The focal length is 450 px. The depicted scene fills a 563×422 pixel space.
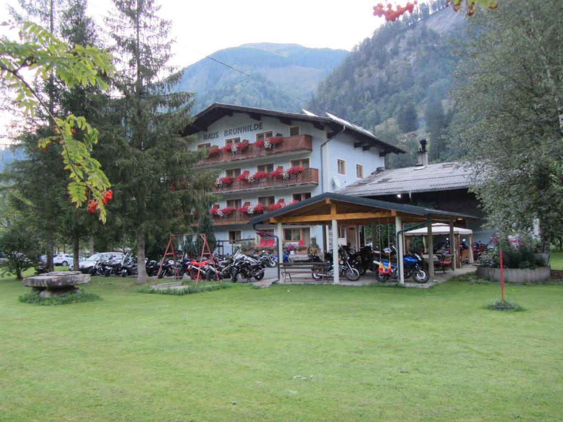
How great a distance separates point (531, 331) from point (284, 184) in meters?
23.4

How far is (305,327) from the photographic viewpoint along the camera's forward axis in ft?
24.6

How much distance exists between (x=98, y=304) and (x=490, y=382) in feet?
32.0

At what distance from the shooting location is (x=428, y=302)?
10156 mm

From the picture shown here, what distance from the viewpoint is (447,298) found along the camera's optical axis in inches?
424

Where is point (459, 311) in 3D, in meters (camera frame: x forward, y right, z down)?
(8.72, 3.42, 1.94)

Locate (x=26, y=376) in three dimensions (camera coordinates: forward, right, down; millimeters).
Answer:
(4902, -2764, 1794)

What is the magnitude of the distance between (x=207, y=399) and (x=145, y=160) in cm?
1354

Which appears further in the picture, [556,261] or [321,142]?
[321,142]

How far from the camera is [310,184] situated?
2873cm

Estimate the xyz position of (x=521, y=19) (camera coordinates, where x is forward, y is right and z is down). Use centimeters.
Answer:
(1301, 689, -550)

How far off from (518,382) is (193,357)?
3555 mm

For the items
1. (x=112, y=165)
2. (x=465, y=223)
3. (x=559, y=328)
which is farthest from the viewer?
(x=465, y=223)

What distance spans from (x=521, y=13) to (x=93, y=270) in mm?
22228

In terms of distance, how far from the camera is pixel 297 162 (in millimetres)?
30641

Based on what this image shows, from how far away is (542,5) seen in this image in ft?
41.0

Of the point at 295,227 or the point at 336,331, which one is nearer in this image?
the point at 336,331

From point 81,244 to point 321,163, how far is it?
23.6 meters

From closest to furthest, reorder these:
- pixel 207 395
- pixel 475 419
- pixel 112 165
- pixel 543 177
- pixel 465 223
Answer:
pixel 475 419, pixel 207 395, pixel 543 177, pixel 112 165, pixel 465 223

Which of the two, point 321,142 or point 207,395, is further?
point 321,142

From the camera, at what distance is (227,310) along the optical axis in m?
9.77

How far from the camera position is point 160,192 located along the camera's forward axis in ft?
57.7

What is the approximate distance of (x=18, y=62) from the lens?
92.2 inches
